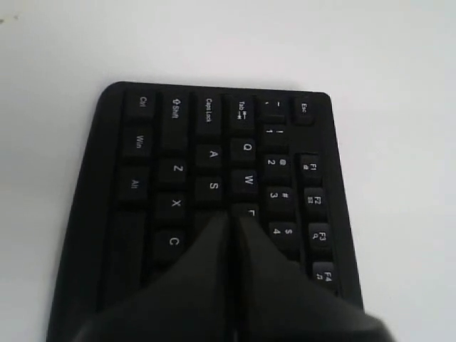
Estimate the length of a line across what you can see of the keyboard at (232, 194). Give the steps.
Physical span ≈ 14.5 cm
Edges: (70, 214), (342, 182)
Apparent span = sqrt((342 - 70)^2 + (214 - 182)^2) = 274 px
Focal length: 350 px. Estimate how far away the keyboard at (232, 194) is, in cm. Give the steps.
Depth = focal length * physical span / apparent span = 350 * 14.5 / 274 = 18.5 cm
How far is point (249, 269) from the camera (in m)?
0.078
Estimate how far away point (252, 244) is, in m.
0.090
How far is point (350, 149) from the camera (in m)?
0.229
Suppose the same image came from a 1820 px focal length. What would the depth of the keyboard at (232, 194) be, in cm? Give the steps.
Depth = focal length * physical span / apparent span = 1820 * 14.5 / 274 = 96.3 cm
